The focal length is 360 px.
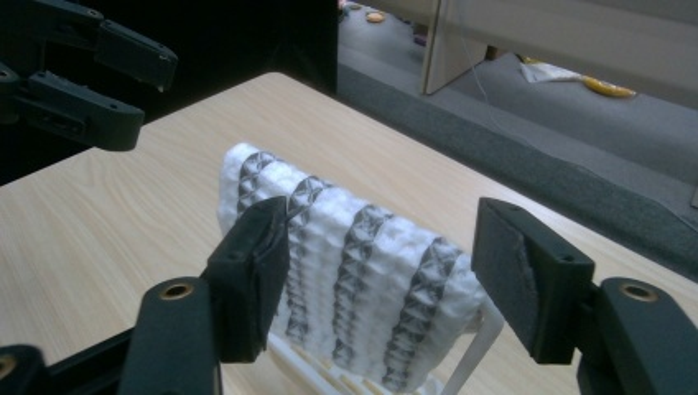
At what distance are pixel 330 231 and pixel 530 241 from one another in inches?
3.75

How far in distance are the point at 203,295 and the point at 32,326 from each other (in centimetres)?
38.2

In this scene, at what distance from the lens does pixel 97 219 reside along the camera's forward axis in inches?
16.17

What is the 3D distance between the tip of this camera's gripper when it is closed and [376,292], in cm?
5.4

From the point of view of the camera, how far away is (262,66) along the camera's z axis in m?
1.521

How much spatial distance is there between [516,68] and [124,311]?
2.206 metres

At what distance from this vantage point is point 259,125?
0.542 metres

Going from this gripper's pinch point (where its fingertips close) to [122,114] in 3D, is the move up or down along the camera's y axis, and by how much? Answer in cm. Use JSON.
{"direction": "up", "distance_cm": 4.3}

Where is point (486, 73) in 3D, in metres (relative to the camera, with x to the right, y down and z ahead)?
(0.763, -0.687, 1.972)

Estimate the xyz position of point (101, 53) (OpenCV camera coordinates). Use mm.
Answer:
(-141, -82, 202)

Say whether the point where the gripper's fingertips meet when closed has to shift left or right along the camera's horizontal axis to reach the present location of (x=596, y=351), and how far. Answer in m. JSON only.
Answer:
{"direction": "right", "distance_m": 0.037}

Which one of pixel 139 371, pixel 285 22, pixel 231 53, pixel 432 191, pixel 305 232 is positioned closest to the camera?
pixel 139 371

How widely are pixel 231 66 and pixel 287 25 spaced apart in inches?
11.81

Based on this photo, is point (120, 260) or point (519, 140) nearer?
point (120, 260)

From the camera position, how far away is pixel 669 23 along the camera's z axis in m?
1.082

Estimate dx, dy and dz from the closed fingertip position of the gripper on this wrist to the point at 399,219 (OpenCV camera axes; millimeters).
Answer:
(13, 3, 40)

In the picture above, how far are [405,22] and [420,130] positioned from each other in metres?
1.263

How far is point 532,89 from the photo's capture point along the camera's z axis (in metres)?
1.855

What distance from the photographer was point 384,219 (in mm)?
151

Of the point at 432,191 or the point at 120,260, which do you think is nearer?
the point at 120,260

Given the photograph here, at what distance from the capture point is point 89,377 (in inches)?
2.40

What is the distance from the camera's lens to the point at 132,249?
0.382m

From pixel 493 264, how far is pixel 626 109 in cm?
214.7

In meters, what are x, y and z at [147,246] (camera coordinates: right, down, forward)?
(-0.217, 0.053, 0.384)

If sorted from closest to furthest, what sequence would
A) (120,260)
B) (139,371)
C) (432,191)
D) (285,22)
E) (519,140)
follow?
(139,371) < (120,260) < (432,191) < (285,22) < (519,140)

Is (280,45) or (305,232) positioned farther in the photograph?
(280,45)

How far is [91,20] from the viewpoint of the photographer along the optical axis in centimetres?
19.2
